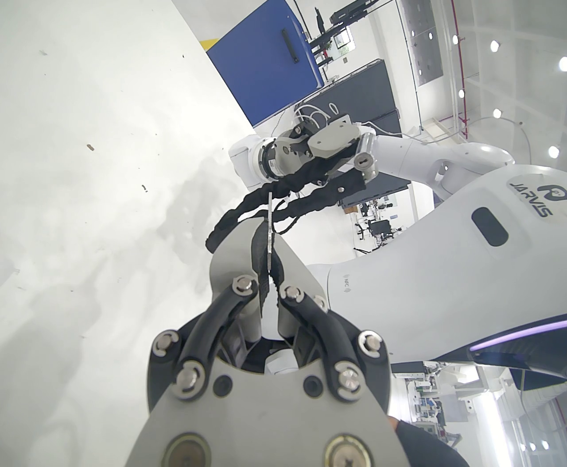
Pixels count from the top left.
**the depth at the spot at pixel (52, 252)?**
0.204 metres

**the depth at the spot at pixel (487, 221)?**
0.271 metres

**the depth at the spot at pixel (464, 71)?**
4.790 metres

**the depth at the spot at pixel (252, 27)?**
0.896 metres

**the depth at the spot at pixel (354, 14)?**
1.816 metres

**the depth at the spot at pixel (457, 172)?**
0.431 metres

